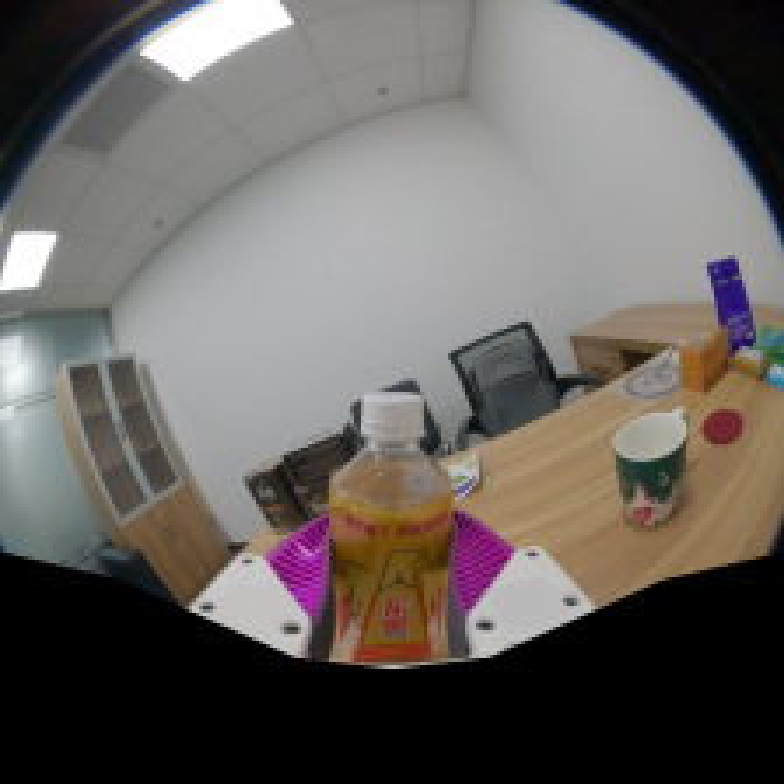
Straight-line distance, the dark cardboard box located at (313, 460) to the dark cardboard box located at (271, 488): 12.6 centimetres.
